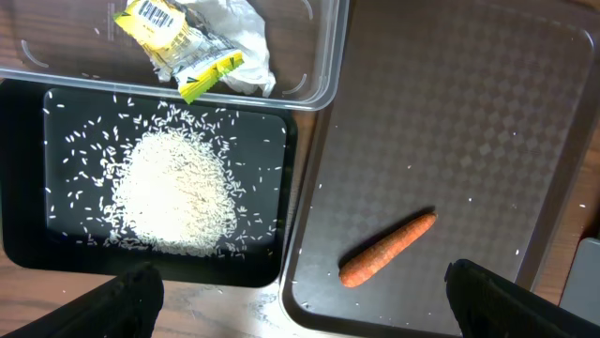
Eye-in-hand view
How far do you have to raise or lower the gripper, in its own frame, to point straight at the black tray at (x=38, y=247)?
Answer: Down 14.3 cm.
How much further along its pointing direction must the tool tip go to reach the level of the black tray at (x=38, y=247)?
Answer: About 17.9 cm.
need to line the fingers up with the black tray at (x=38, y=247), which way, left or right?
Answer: Left.
